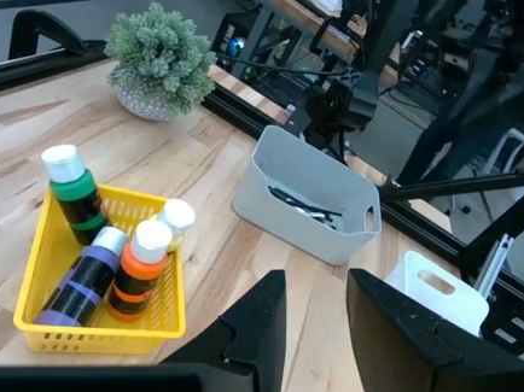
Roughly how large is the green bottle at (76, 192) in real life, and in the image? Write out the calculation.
Actual size ≈ 8.1 cm
Edge pixels: (53, 146), (97, 233)
Size in the image = √((97 - 53)² + (233 - 146)²) = 97 px
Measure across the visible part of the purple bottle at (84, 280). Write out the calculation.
Actual size ≈ 3.2 cm
Edge pixels: (69, 270), (104, 294)
Size in the image = √((104 - 69)² + (294 - 270)²) = 42 px
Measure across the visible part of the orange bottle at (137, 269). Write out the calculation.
Actual size ≈ 3.0 cm
Edge pixels: (120, 262), (157, 278)
Size in the image = √((157 - 120)² + (278 - 262)²) = 40 px
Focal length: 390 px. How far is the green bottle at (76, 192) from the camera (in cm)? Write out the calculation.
Depth = focal length × actual size / size in the image = 390 × 8.1 / 97 = 32.6 cm
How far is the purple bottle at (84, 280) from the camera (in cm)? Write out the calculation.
Depth = focal length × actual size / size in the image = 390 × 3.2 / 42 = 29.7 cm
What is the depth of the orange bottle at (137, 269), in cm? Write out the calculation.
Depth = focal length × actual size / size in the image = 390 × 3.0 / 40 = 29.2 cm
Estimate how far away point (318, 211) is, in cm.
60.9
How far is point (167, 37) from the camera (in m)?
0.49
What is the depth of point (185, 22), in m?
0.52
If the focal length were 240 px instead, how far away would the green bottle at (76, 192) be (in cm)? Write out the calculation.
Depth = focal length × actual size / size in the image = 240 × 8.1 / 97 = 20.0 cm
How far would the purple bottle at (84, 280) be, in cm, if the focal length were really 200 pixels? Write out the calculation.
Depth = focal length × actual size / size in the image = 200 × 3.2 / 42 = 15.2 cm
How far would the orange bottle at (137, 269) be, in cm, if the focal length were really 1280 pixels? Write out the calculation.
Depth = focal length × actual size / size in the image = 1280 × 3.0 / 40 = 96.0 cm
